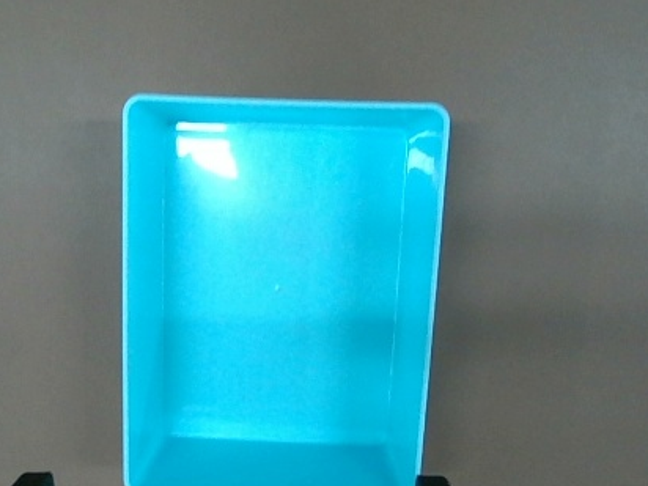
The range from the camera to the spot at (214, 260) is 56.0 cm.
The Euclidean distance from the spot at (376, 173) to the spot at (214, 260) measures 16.7 cm.
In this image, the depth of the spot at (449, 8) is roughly 55.2 cm.
